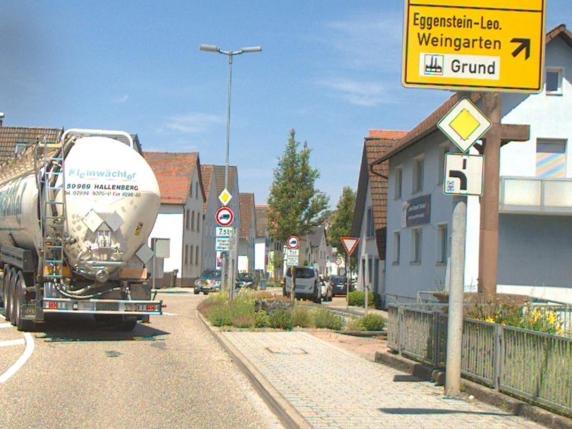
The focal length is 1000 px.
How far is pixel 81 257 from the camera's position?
18258 millimetres

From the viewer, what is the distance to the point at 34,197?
1822cm

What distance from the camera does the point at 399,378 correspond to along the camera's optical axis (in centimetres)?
1248

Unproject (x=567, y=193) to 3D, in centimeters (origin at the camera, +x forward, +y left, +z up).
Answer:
(3097, -837, 58)

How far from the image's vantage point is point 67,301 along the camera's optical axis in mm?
17839

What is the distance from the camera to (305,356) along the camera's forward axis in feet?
50.0

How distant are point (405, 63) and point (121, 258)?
30.2 feet

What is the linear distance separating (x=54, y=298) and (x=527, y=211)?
17671 mm

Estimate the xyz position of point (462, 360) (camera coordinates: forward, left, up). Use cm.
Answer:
(1140, -197, -157)

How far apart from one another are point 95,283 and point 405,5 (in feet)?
39.4

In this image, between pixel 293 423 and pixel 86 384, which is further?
pixel 86 384

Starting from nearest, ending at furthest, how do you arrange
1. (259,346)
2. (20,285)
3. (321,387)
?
(321,387), (259,346), (20,285)

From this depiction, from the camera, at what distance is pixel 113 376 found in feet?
42.9

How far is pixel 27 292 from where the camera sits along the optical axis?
64.5 ft

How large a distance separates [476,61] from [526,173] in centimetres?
2218

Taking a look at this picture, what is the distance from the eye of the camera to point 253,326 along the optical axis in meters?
21.3

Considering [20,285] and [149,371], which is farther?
[20,285]

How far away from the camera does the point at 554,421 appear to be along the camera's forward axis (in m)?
8.85

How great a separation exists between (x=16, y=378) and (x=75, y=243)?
552 centimetres

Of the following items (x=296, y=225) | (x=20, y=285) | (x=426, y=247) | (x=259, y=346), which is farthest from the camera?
(x=296, y=225)

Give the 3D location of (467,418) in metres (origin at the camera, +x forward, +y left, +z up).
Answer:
(9.24, -1.64, -1.78)

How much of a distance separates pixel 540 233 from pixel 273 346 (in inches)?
688

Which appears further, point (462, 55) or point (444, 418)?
point (462, 55)
